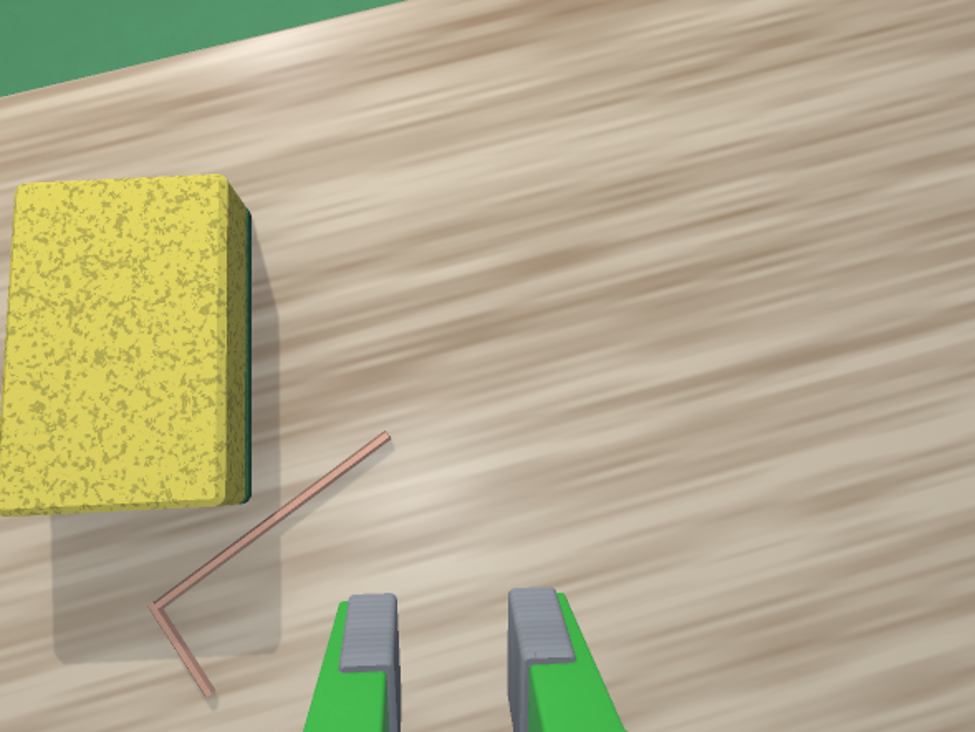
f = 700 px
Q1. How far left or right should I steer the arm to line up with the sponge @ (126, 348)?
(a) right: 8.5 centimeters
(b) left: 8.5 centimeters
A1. b

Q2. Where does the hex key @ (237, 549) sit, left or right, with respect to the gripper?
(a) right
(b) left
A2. b

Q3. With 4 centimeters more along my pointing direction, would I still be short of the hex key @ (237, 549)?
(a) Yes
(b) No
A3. a

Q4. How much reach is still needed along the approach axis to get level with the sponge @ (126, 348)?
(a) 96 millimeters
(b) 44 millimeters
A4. a

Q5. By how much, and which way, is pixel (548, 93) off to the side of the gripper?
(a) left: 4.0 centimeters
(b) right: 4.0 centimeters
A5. b

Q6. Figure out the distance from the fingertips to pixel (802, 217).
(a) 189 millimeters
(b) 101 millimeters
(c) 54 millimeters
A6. a

